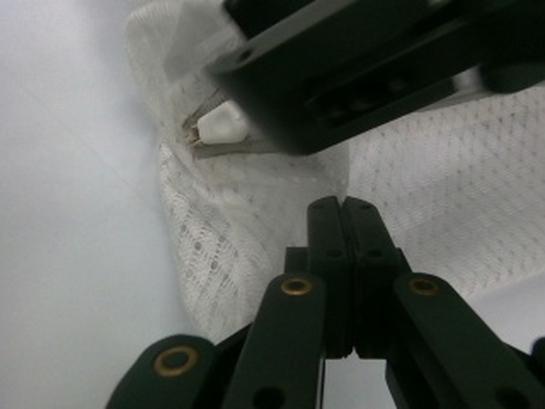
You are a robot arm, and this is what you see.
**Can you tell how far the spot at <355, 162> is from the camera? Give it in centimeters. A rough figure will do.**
15 cm.

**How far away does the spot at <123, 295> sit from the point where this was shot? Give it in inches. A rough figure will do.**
5 in.

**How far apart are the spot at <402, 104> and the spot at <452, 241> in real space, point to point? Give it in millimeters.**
100 mm.

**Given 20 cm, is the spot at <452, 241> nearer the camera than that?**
Yes.

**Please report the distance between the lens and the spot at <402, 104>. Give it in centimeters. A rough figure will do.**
7 cm.

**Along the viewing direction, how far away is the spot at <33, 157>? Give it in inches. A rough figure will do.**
5 in.

